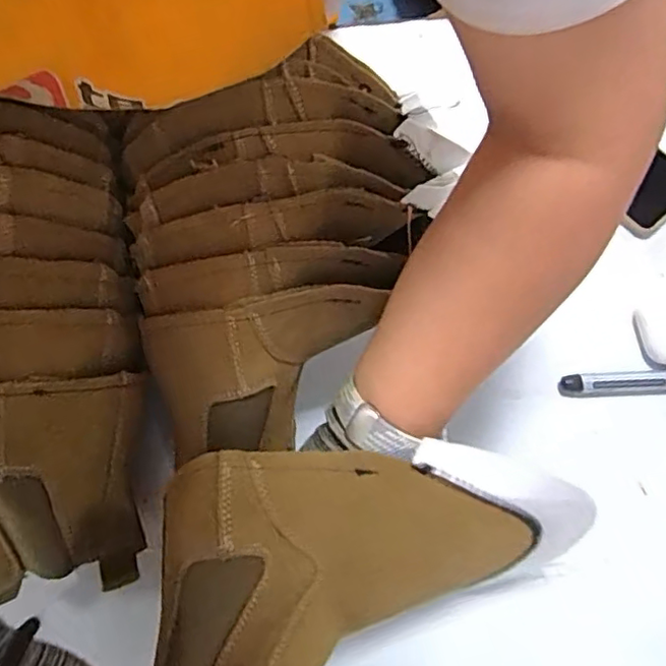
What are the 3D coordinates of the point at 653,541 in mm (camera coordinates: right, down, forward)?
(235, 153, 485)

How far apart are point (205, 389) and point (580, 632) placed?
0.322 metres

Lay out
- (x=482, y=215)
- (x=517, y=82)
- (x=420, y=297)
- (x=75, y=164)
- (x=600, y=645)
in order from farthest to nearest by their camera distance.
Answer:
(x=600, y=645) → (x=75, y=164) → (x=420, y=297) → (x=482, y=215) → (x=517, y=82)

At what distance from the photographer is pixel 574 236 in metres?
0.295

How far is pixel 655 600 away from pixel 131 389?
0.399m

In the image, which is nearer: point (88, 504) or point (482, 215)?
point (482, 215)

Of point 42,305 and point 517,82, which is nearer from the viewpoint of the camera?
point 517,82

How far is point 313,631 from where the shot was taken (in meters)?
0.372

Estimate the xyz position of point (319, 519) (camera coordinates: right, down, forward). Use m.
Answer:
(-0.008, 0.102, 0.348)

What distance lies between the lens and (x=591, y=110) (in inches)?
10.17

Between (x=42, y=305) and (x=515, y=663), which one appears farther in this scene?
(x=515, y=663)

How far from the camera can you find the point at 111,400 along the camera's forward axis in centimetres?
37.1

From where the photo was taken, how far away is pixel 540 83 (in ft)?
0.847

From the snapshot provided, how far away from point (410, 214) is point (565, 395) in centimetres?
21.3

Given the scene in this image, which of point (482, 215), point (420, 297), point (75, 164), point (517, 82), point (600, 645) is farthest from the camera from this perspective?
point (600, 645)

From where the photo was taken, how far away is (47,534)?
365mm

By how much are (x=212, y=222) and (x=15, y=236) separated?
114 millimetres

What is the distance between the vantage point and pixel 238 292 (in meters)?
0.350

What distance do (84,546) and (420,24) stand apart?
534mm

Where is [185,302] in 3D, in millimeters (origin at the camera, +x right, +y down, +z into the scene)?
(-89, -19, 363)

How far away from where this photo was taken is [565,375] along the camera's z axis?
504 mm

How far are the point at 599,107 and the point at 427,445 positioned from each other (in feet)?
0.604

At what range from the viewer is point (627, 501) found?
49.4 cm
